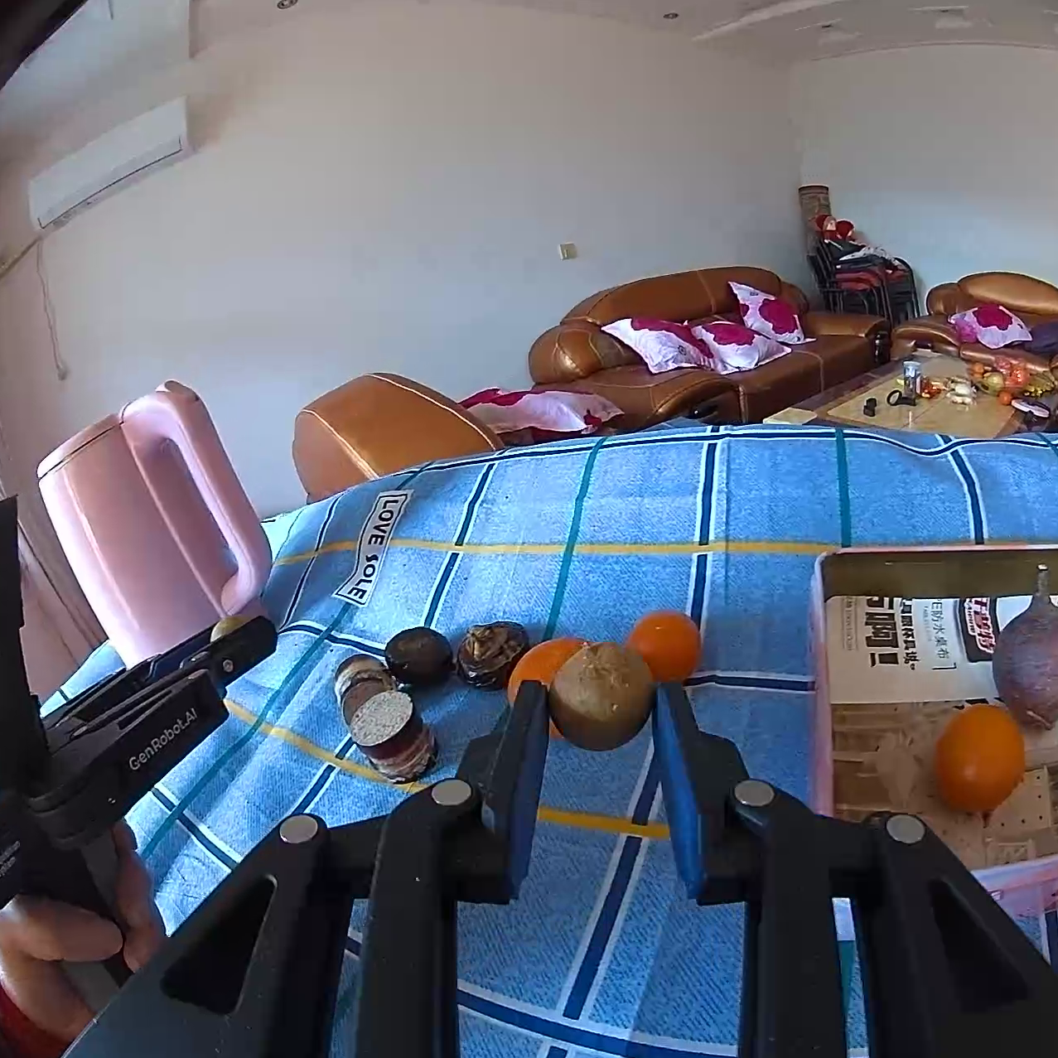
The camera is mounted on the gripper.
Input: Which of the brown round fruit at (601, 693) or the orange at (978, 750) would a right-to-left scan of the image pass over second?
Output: the brown round fruit
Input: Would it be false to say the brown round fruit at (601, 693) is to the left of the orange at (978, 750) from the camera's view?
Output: no
